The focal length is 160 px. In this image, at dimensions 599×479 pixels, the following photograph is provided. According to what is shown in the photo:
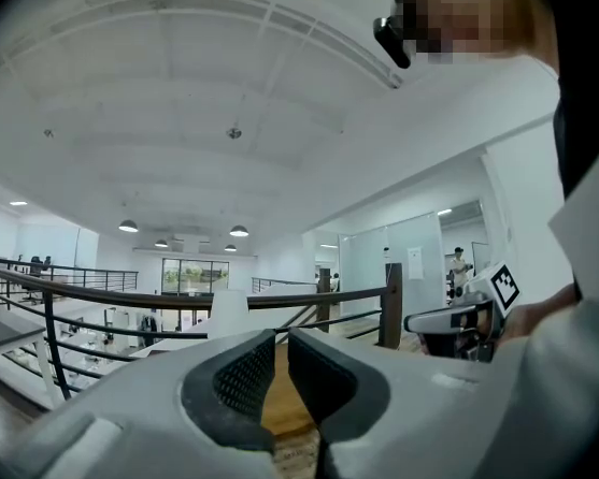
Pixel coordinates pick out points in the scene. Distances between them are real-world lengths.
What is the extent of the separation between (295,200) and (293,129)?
1.677 m

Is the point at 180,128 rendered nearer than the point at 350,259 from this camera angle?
Yes

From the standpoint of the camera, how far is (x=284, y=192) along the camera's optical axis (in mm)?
4666

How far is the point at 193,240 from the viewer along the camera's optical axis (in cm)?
603.0

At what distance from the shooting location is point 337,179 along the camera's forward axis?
2675 mm

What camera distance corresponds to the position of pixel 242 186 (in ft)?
14.254

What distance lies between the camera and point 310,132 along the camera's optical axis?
2.831 meters

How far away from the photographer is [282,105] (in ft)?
7.335

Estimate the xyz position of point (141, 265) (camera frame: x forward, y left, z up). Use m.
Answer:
(5.312, 7.047, -1.075)

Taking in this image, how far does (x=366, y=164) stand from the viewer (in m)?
2.131

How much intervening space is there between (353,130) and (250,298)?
2.802 meters

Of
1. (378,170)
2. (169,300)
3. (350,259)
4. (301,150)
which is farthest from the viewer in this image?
(350,259)

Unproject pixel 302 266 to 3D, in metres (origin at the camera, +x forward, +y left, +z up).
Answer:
(4.152, -0.087, -0.710)

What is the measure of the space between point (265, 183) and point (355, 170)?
109.03 inches

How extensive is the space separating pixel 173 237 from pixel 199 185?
3343 mm

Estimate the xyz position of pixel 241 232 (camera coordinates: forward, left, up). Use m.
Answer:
(4.335, 1.611, 0.207)

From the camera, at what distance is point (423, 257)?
3.033 m

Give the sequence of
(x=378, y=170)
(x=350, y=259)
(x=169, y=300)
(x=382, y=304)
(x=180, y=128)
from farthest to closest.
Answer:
(x=350, y=259), (x=180, y=128), (x=378, y=170), (x=382, y=304), (x=169, y=300)

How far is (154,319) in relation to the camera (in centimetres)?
553.7

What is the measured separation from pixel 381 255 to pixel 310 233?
192.8 cm

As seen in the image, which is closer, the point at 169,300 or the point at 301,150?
the point at 169,300

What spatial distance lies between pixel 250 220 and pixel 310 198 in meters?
3.754
